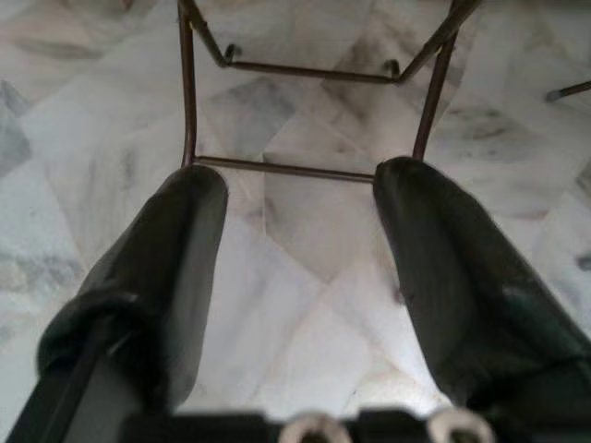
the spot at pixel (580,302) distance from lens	28.2 inches
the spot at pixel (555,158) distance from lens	34.0 inches
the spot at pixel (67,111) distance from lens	35.1 inches
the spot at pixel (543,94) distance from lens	36.8 inches
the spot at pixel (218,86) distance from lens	36.6 inches
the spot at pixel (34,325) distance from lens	26.7 inches
